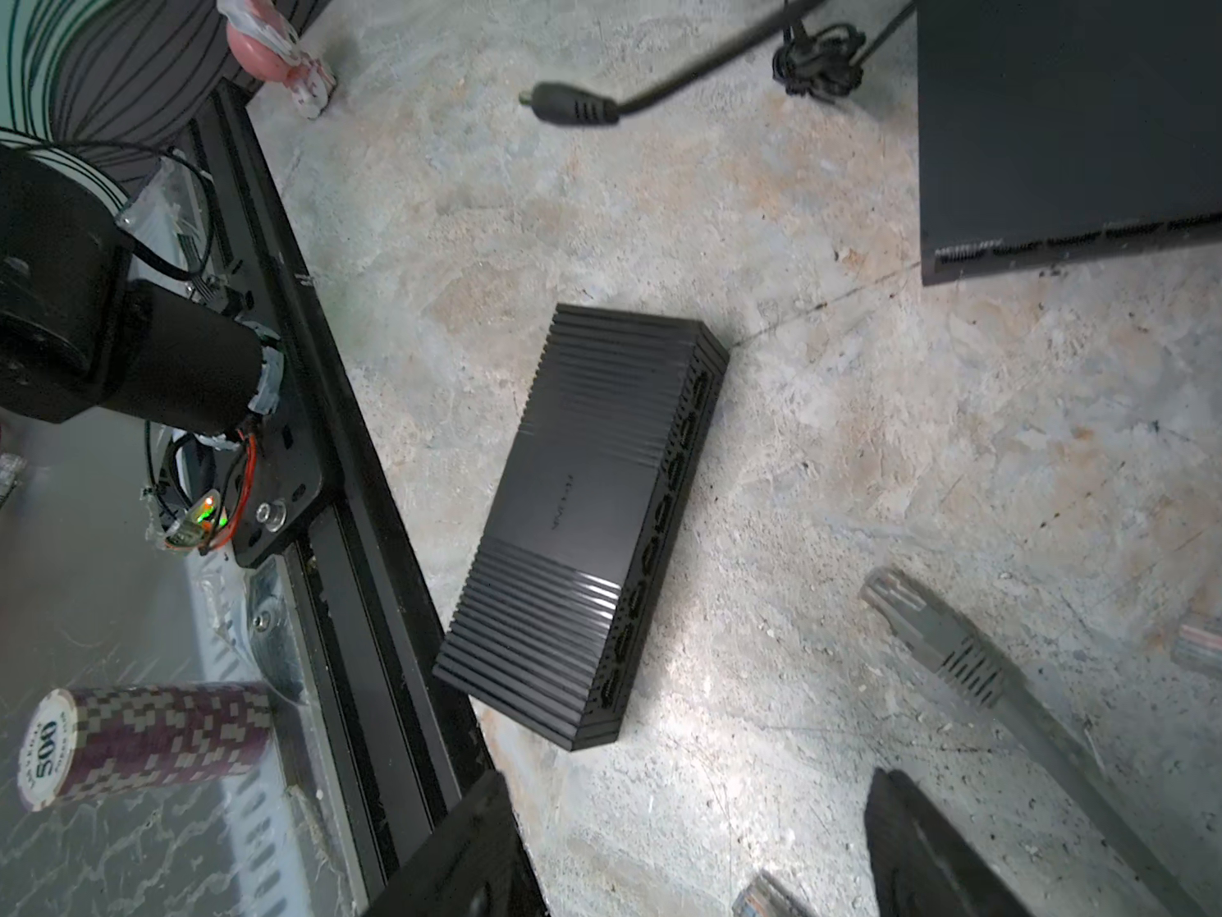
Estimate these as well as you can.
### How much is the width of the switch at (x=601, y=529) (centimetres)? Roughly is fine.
around 7cm

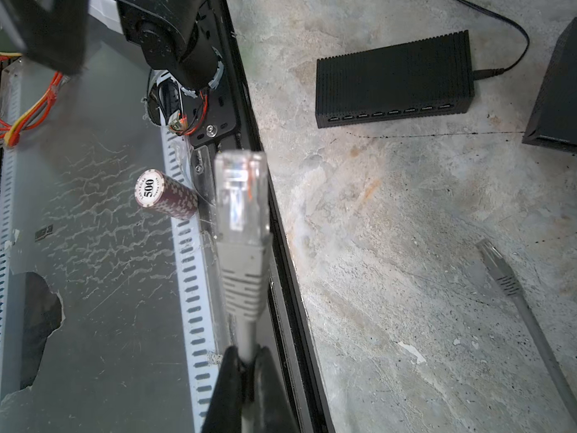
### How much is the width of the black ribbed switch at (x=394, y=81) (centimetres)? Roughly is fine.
around 7cm

